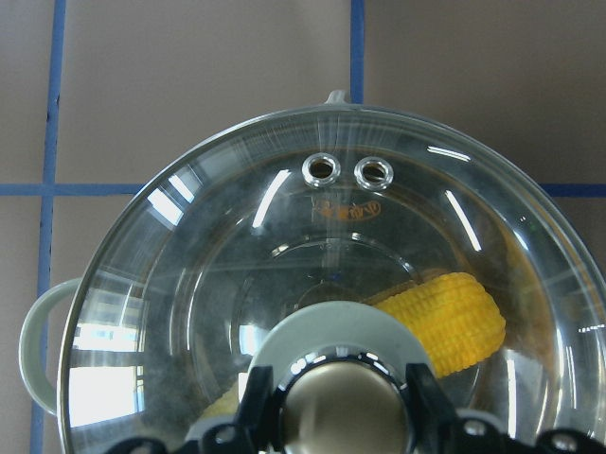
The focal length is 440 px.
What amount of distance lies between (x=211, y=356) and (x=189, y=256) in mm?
59

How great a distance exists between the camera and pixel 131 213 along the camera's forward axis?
0.696 feet

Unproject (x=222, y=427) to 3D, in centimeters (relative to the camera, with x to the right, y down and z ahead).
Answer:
(-2.2, 5.2, 11.1)

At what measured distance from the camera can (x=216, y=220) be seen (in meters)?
0.24

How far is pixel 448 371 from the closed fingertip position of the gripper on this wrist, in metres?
0.10

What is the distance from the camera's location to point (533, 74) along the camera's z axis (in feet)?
1.08

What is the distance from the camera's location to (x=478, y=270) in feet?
0.80

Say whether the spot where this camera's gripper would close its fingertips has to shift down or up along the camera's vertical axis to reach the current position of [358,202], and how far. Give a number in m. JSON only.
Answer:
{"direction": "up", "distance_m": 0.072}

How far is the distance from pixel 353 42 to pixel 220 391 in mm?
267

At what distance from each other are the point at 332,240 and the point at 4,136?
0.29m

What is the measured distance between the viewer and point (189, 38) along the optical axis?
1.137 feet

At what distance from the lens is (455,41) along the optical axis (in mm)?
334

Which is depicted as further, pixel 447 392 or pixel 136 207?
pixel 447 392

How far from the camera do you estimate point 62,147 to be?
34.7 cm

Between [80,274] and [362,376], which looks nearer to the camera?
[362,376]

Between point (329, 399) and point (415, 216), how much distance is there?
0.14 m

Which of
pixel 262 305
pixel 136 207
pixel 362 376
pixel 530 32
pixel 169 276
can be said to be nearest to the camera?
pixel 362 376

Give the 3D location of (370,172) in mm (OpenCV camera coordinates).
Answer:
(33, -27, 232)

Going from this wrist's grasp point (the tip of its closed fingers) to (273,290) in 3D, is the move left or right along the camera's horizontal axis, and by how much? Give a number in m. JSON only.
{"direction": "left", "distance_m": 0.032}

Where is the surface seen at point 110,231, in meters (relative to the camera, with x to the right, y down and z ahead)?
(-0.096, 0.003, 0.211)

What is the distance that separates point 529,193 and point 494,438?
0.12 m

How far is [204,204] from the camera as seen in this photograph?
0.23m

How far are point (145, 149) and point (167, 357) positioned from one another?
0.573 ft

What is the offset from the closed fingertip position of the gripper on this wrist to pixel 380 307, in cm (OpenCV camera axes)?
(3.0, -1.3, 8.8)

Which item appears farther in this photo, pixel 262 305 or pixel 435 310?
pixel 262 305

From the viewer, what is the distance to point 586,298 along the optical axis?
19.0cm

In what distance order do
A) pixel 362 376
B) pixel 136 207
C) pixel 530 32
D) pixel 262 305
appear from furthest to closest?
pixel 530 32
pixel 262 305
pixel 136 207
pixel 362 376
